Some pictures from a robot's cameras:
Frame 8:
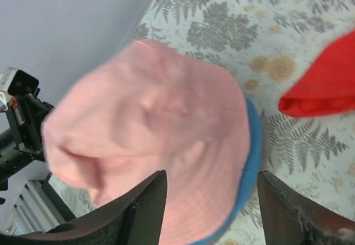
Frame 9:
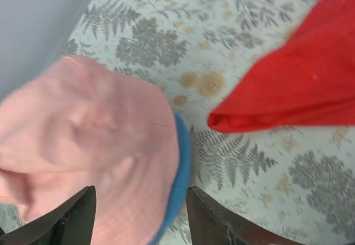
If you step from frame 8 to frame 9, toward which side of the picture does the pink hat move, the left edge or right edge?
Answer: left edge
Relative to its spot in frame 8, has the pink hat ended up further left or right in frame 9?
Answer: left
